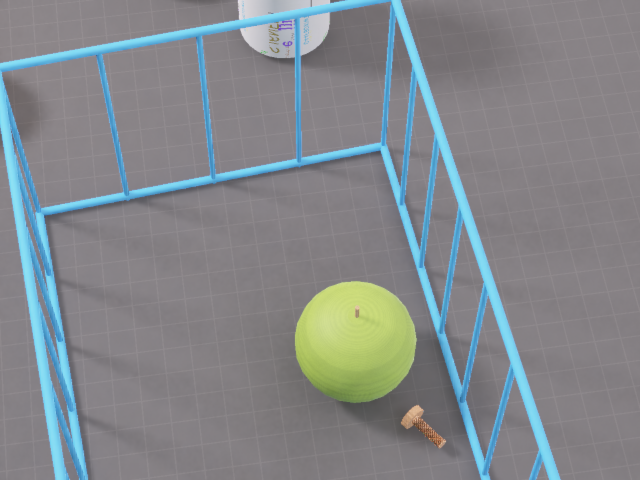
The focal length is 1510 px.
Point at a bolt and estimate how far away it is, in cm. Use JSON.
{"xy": [421, 425], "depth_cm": 86.7}
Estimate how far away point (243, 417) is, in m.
0.878
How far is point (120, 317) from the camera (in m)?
0.911
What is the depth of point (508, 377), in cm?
74.3
